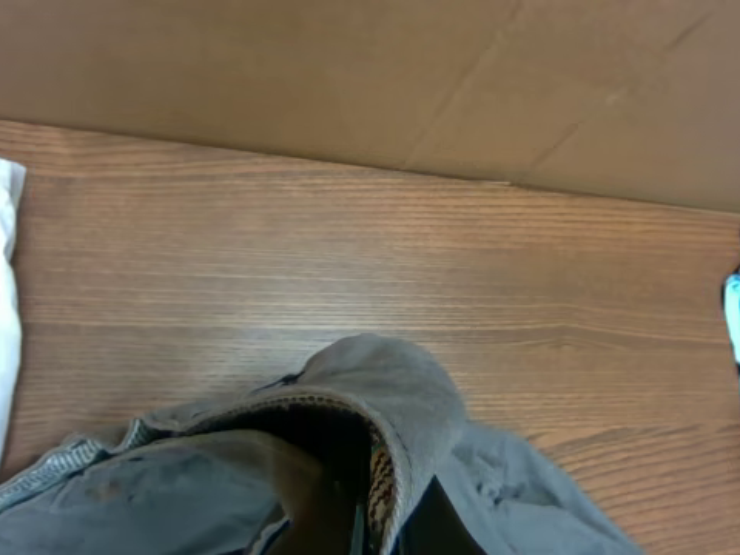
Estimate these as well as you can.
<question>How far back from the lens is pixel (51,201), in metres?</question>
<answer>Approx. 0.398 m</answer>
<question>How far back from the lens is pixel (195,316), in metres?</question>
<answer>Approx. 0.402 m</answer>
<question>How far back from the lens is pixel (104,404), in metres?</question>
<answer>Approx. 0.364 m</answer>
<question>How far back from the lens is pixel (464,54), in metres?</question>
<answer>Approx. 0.360 m</answer>
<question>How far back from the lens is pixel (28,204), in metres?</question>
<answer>Approx. 0.392 m</answer>
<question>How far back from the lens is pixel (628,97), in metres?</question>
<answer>Approx. 0.418 m</answer>
